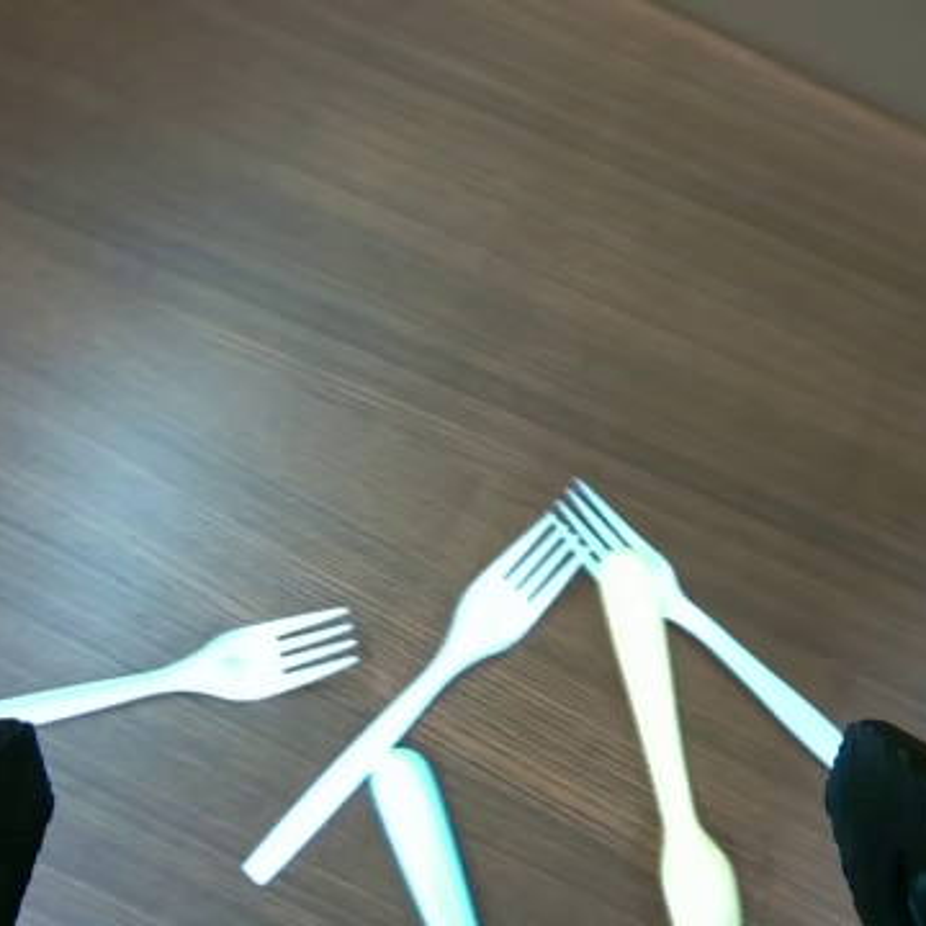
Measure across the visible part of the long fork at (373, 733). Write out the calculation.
Physical size ≈ 17.1 cm
Edge pixels: (245, 862), (569, 538)
Apparent size = √((569 − 245)² + (862 − 538)²) = 458 px
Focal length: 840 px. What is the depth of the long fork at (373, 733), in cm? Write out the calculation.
Depth = focal length × physical size / apparent size = 840 × 17.1 / 458 = 31.4 cm
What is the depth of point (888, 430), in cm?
37.3
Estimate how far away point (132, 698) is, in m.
0.306
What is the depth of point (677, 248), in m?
0.395
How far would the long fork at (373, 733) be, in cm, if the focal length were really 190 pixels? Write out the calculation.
Depth = focal length × physical size / apparent size = 190 × 17.1 / 458 = 7.1 cm
